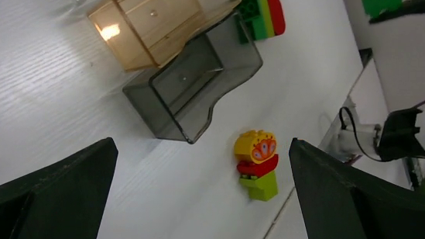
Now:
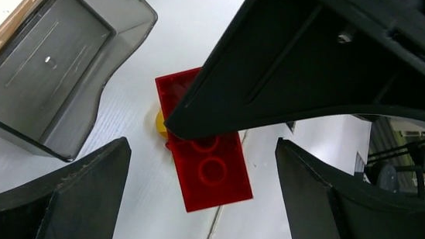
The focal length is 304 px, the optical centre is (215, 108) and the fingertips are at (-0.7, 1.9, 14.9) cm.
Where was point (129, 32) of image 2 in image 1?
[237, 71]
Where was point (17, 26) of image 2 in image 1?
[183, 47]
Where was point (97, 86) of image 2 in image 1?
[210, 101]
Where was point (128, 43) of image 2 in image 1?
[234, 78]
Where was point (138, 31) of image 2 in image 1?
[246, 71]
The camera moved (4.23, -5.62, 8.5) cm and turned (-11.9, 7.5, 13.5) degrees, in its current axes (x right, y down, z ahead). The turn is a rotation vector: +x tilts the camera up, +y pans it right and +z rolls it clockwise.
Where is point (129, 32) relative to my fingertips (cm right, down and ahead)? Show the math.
Same point in image 1: (237, 71)
Lens distortion: small
Without the rotation = (237, 71) rotated by (11.9, -7.5, -13.5) degrees = (180, 5)
Shift in x = 180 − 129 = 51 px
Pixels from centre = 180 − 215 = -35 px
Depth = (focal length × move right − pixels from centre × move ahead) / shift = (304 × 4.23 − (-35) × 8.5) / 51 = (1285.92 − (-297.5)) / 51 = 1583.42 / 51 = 31.0 cm
Right of the camera = (x − centre x) × depth / focal length = (129 − 215) × 31.0 / 304 = -8.8 cm
Down from the camera = (y − centre y) × depth / focal length = (32 − 108) × 31.0 / 304 = -7.8 cm
From the fingertips = (right, down, depth) − fingertips = (-8.8, -7.8, 31.0) − (-0.7, 1.9, 14.9) = (-8.1, -9.7, 16.1) cm
Between the fingers? no
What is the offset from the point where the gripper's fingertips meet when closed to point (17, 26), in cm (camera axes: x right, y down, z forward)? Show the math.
Same point in image 1: (183, 47)
Lens distortion: small
Without the rotation = (183, 47) rotated by (11.9, -7.5, -13.5) degrees = (116, -9)
Shift in x = 116 − 17 = 99 px
Pixels from centre = 116 − 215 = -99 px
Depth = (focal length × move right − pixels from centre × move ahead) / shift = (304 × 4.23 − (-99) × 8.5) / 99 = (1285.92 − (-841.5)) / 99 = 2127.42 / 99 = 21.5 cm
Right of the camera = (x − centre x) × depth / focal length = (17 − 215) × 21.5 / 304 = -14.0 cm
Down from the camera = (y − centre y) × depth / focal length = (26 − 108) × 21.5 / 304 = -5.8 cm
From the fingertips = (right, down, depth) − fingertips = (-14.0, -5.8, 21.5) − (-0.7, 1.9, 14.9) = (-13.3, -7.7, 6.6) cm
Between the fingers? no
